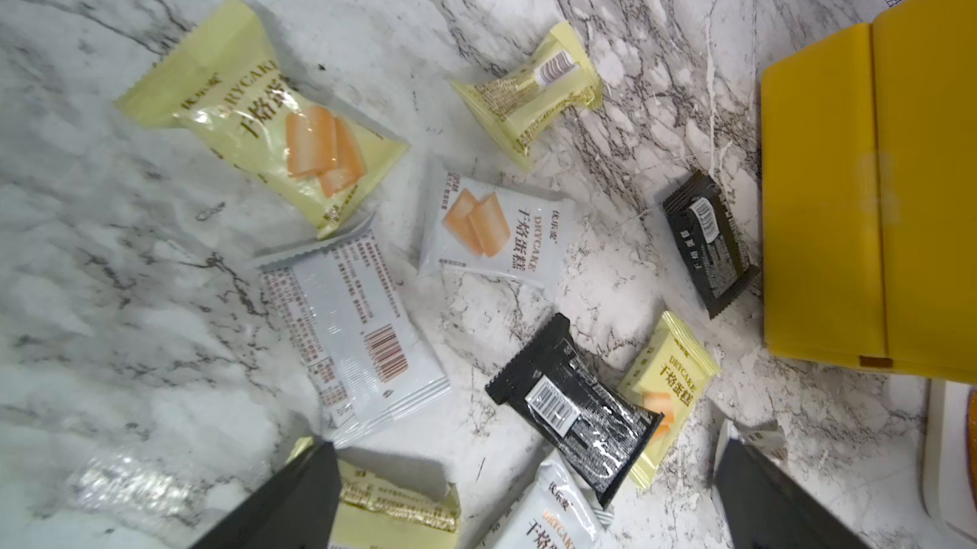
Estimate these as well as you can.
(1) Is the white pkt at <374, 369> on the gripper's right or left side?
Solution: left
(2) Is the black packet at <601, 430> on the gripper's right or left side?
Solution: right
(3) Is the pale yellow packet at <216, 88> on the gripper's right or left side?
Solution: left
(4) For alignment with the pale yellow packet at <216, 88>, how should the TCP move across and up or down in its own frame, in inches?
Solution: left by 4.1 in, then up by 2.6 in
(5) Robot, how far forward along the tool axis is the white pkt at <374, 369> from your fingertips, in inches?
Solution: 2.5 in
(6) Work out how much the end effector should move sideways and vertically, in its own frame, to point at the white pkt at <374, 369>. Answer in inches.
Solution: left by 2.4 in, then down by 1.4 in
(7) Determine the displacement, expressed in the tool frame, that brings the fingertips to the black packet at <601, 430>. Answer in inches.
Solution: right by 1.6 in, then down by 3.5 in, then forward by 3.1 in
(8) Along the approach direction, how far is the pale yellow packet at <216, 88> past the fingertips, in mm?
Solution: 83 mm
